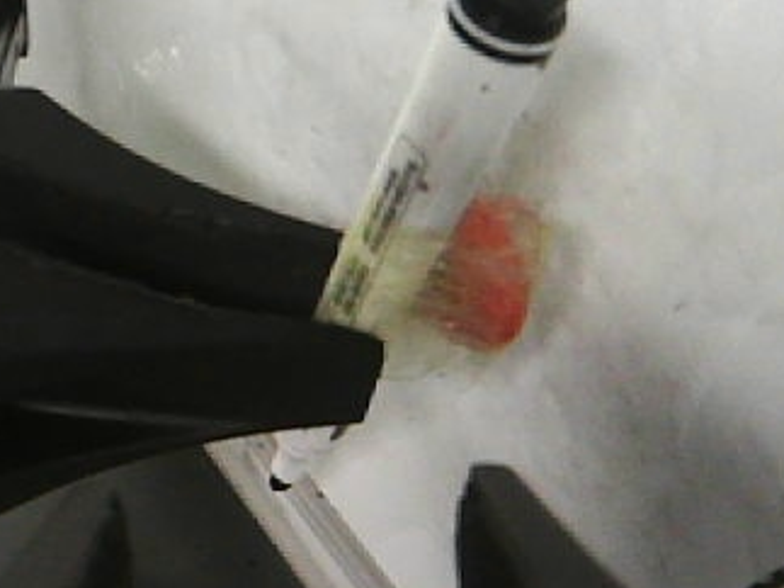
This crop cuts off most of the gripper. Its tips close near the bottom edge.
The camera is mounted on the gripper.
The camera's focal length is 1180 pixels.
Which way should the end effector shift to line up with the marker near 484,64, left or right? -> Right.
